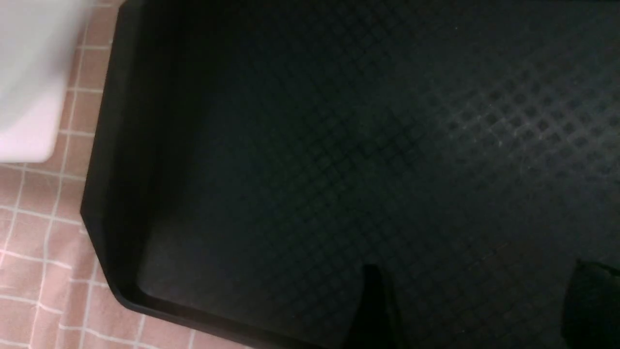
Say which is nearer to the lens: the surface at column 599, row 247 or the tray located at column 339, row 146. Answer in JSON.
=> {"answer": "surface at column 599, row 247"}
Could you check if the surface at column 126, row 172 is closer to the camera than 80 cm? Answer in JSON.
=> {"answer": true}
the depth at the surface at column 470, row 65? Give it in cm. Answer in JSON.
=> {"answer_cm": 29.5}
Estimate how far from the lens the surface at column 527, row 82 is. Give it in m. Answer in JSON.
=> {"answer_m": 0.282}
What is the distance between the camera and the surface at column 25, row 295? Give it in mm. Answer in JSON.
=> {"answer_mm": 413}
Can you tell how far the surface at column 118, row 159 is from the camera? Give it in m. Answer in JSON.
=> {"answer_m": 0.348}
